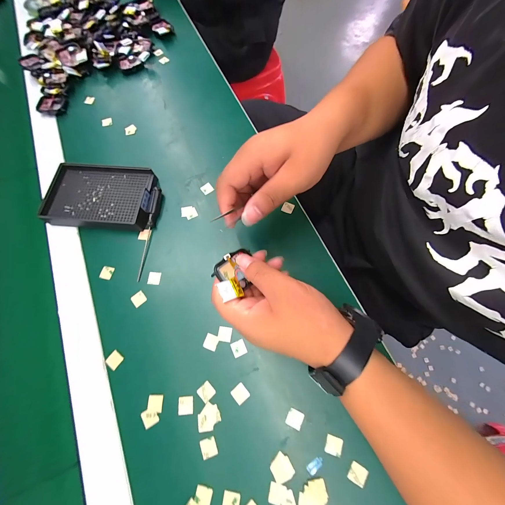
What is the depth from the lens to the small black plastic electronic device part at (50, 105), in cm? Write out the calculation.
Edges: (36, 105), (67, 105)
Actual size across the line of sight ≈ 5.3 cm
Apparent size = 67 - 36 = 31 px
Focal length ≈ 230 px
Depth = focal length × actual size / apparent size = 230 × 5.3 / 31 = 39.3 cm
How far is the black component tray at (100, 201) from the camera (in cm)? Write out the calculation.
Edges: (45, 195), (162, 204)
Actual size across the line of sight ≈ 16.6 cm
Apparent size = √((162 - 45)² + (204 - 195)²) = 117 px
Depth = focal length × actual size / apparent size = 230 × 16.6 / 117 = 32.6 cm
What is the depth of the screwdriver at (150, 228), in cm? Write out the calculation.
Edges: (156, 186), (139, 282)
Actual size across the line of sight ≈ 13.1 cm
Apparent size = √((156 - 139)² + (282 - 186)²) = 97 px
Depth = focal length × actual size / apparent size = 230 × 13.1 / 97 = 31.1 cm
